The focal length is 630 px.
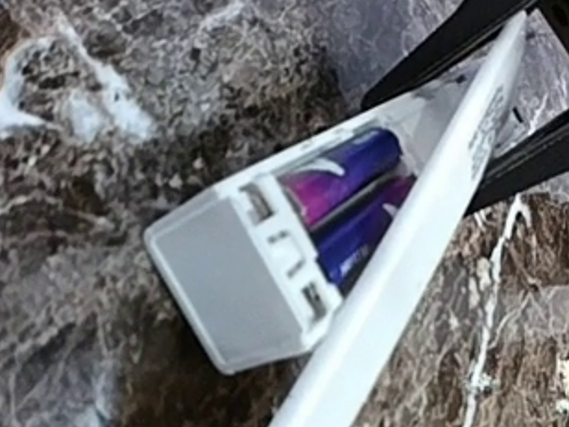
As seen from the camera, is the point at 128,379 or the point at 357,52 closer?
the point at 128,379

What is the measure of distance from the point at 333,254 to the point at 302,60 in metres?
0.07

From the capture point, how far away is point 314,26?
168 mm

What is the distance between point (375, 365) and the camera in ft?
0.37

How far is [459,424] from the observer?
0.588 feet

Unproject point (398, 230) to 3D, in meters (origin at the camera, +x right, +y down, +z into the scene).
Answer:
(0.020, 0.003, 0.112)

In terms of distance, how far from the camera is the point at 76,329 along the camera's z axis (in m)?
0.09

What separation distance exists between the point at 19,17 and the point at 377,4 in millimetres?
134

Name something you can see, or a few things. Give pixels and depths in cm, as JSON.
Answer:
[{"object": "batteries", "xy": [350, 196], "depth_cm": 11.7}, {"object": "cover", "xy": [377, 337], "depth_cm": 11.1}]

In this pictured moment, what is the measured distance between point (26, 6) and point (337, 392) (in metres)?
0.08

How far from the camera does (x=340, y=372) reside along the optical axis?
10.0cm

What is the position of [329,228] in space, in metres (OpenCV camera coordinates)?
(0.008, 0.003, 0.109)

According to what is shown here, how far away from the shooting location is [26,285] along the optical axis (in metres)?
0.09

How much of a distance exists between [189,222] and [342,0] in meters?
0.11

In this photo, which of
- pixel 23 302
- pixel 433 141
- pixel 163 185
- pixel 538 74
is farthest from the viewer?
pixel 538 74

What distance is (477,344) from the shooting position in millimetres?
200

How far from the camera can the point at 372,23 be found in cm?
19.4
